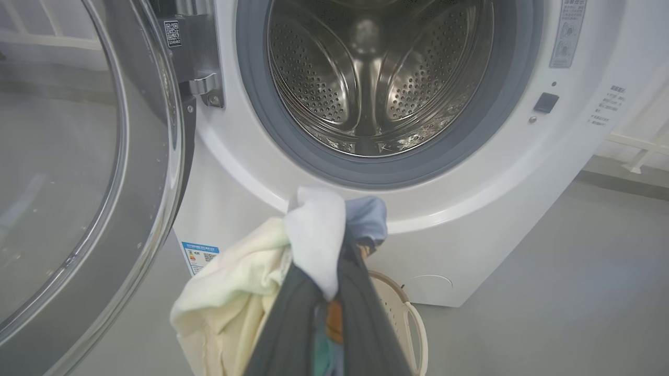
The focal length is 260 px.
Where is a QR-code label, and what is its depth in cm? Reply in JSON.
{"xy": [173, 33], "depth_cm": 22.0}
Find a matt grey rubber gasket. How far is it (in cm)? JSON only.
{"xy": [395, 171], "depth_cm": 35.7}
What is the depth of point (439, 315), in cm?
53.4
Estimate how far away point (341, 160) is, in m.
0.370
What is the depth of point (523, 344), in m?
0.505
